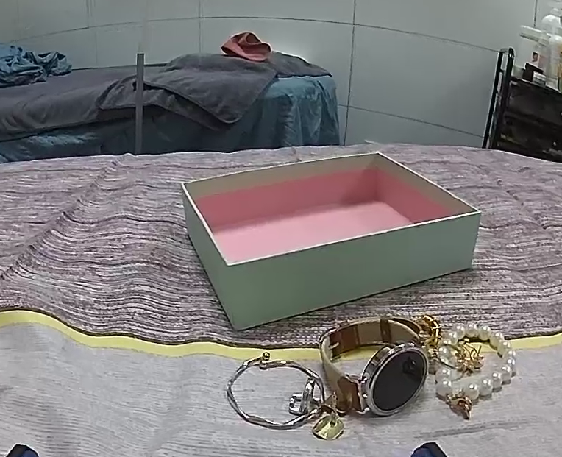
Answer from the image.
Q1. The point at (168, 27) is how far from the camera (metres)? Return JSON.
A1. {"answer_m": 1.676}

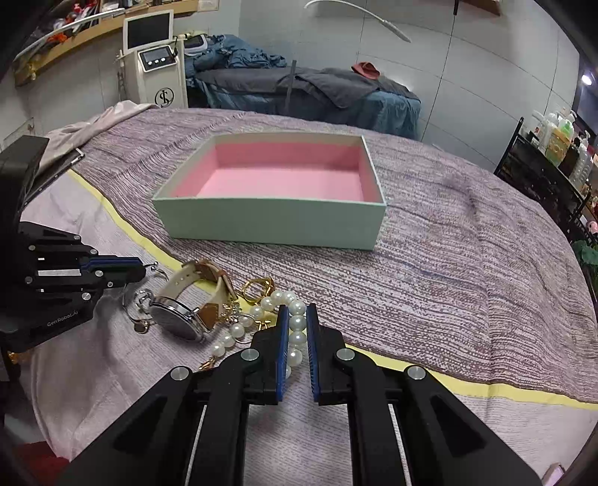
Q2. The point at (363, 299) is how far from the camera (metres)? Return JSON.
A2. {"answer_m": 0.161}

